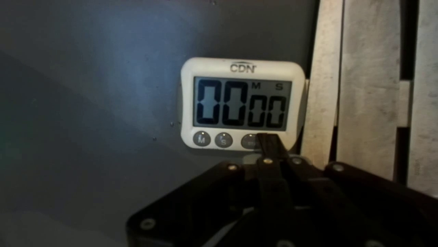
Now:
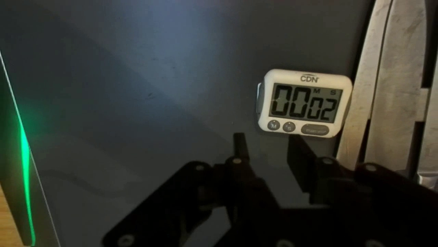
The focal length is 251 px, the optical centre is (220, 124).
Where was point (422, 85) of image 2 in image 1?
[401, 77]
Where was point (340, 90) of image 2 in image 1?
[289, 83]
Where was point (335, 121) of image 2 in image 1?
[287, 129]
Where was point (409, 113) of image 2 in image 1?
[388, 116]
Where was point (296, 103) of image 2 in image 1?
[230, 105]
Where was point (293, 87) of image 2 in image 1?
[223, 81]
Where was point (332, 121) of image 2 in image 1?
[283, 128]
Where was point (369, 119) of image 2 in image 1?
[336, 126]
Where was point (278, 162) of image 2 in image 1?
hidden
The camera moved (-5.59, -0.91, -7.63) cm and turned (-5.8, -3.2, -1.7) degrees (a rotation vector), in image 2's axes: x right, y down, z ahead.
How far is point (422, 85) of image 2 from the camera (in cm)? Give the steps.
Match in image 1: (401, 77)
Lens distortion: small
With the camera's turn undone = (401, 77) rotated by (5.8, 3.2, 1.7) degrees = (430, 53)
Parallax in y = 53 - 85 = -32 px
Pixels from centre = 53 - 124 = -71 px
Depth = (focal length * move down - pixels from centre * move ahead) / parallax = (251 * (-0.91) - (-71) * (-7.63)) / (-32) = (-228.41 - 541.73) / (-32) = -770.14 / (-32) = 24.1 cm
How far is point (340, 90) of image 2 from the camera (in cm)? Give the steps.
Match in image 1: (289, 83)
Lens distortion: small
With the camera's turn undone = (289, 83) rotated by (5.8, 3.2, 1.7) degrees = (308, 58)
Parallax in x = 308 - 340 = -32 px
Pixels from centre = 308 - 220 = 88 px
Depth = (focal length * move right - pixels from centre * move ahead) / parallax = (251 * (-5.59) - 88 * (-7.63)) / (-32) = (-1403.09 - (-671.44)) / (-32) = -731.65 / (-32) = 22.9 cm
